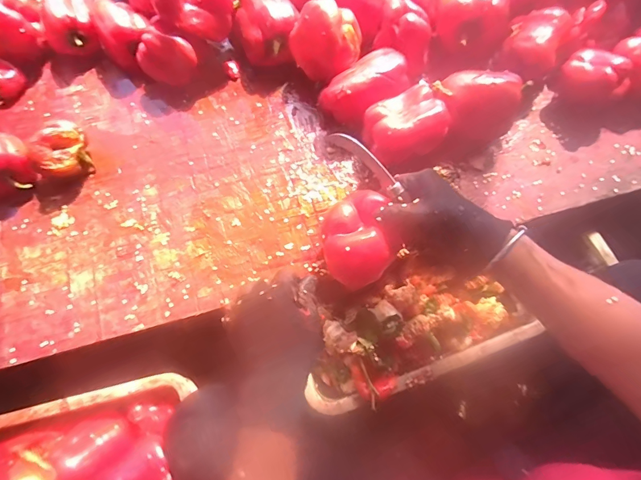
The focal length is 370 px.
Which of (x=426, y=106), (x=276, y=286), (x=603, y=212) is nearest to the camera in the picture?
(x=276, y=286)

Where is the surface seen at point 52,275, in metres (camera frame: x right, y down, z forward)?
(-0.347, 0.046, 0.489)

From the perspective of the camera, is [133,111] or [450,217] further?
[133,111]

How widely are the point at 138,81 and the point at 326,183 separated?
36.2cm

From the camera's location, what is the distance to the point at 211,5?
0.509m

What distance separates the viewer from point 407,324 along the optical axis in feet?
1.565

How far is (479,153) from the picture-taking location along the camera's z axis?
50.3cm

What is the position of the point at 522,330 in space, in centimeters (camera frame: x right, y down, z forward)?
(26.5, 11.8, 48.0)

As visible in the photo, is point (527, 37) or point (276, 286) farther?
point (527, 37)

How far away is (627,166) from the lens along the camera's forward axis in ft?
1.632

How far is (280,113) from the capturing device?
1.791 ft

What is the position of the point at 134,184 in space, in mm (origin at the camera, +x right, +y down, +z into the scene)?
(-261, -78, 526)

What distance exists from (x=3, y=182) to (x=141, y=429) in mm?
376

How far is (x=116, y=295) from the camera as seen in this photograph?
0.479 meters

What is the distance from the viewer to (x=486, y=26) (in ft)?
1.673

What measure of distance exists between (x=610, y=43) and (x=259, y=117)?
1.620 feet

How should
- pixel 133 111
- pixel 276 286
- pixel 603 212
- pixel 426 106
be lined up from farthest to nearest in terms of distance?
1. pixel 603 212
2. pixel 133 111
3. pixel 426 106
4. pixel 276 286

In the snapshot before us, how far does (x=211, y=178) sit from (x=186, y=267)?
129 mm

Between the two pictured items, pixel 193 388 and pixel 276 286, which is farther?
pixel 193 388

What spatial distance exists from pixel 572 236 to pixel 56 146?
1046 millimetres

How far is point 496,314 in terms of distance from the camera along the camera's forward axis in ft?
1.733

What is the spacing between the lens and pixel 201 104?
0.563 meters

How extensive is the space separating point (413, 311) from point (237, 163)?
315mm
